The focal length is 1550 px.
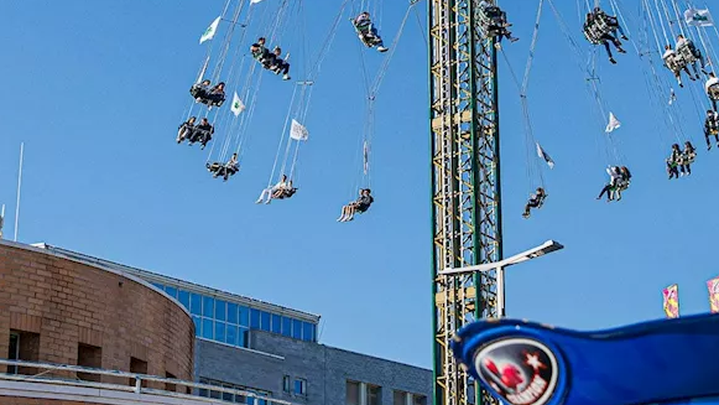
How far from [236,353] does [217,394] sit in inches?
227

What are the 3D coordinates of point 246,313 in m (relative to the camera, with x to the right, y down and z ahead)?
(-4.85, 4.83, 68.62)

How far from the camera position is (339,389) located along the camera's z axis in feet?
214

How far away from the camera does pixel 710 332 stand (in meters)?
7.62

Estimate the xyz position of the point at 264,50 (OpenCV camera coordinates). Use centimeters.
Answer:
(-250, -402, 4116)

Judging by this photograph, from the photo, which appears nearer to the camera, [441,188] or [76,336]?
[76,336]

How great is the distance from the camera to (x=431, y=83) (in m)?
41.9

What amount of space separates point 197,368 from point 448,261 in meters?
19.9

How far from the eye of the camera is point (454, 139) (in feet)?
135

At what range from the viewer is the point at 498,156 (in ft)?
135

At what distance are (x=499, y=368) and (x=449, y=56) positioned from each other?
33.6 metres

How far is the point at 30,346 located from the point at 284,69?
16.1 meters

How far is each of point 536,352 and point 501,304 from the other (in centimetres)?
1813

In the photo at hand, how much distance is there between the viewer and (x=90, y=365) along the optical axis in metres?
28.2

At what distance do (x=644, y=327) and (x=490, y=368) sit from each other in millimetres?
973

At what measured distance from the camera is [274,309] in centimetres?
7046

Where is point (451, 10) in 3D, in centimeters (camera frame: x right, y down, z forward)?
(245, -514, 4132)

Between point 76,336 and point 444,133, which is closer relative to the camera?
point 76,336

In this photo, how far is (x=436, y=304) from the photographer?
4024cm

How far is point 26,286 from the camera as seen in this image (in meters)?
26.9
